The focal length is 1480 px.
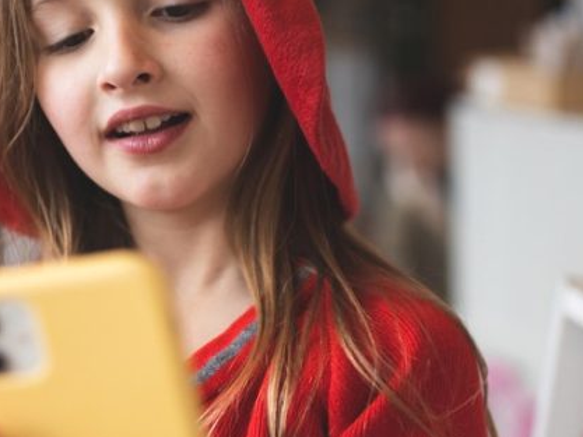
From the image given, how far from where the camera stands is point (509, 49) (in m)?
5.80

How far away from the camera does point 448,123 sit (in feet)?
13.9

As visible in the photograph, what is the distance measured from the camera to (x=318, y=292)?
102 centimetres

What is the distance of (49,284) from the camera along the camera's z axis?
1.96 feet

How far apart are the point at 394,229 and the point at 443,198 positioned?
0.42 m

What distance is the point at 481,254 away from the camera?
346 cm

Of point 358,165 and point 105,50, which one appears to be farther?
point 358,165

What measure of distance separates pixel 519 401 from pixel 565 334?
2006 millimetres

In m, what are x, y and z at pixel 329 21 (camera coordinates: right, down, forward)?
(0.15, -0.78, 5.93)

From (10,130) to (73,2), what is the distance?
0.50 ft

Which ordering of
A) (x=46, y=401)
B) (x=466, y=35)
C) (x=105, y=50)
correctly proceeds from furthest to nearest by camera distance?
1. (x=466, y=35)
2. (x=105, y=50)
3. (x=46, y=401)

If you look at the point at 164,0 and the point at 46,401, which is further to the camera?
the point at 164,0

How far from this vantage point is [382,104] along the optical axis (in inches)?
217

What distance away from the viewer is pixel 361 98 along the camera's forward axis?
19.2ft

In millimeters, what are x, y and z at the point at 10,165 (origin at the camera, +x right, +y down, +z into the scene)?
(-215, -41, 1129)

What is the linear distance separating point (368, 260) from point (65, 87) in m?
0.25

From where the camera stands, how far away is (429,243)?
3.86 meters

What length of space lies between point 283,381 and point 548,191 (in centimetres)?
224

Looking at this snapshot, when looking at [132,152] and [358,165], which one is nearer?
[132,152]

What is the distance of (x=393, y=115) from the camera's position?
4.10m

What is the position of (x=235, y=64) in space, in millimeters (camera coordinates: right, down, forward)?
(-37, -102, 989)

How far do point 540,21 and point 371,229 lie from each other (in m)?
1.22

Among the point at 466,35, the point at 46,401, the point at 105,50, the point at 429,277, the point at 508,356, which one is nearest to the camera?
the point at 46,401
